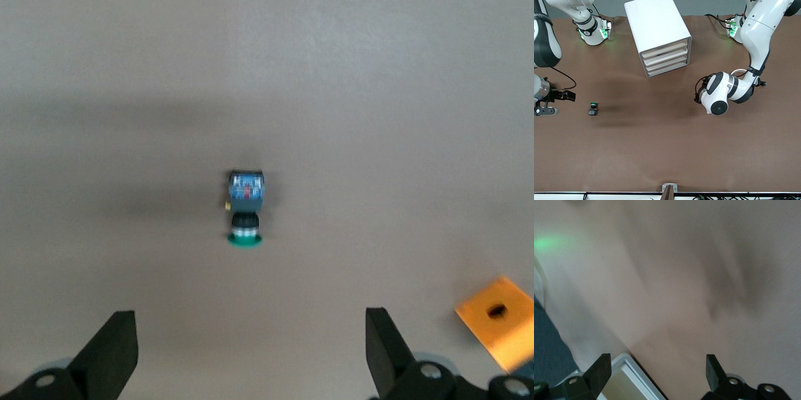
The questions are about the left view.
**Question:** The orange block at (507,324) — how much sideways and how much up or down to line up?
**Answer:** Move 25.6 cm right and 12.7 cm down.

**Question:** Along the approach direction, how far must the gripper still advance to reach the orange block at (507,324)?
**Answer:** 22.8 cm along the approach axis.

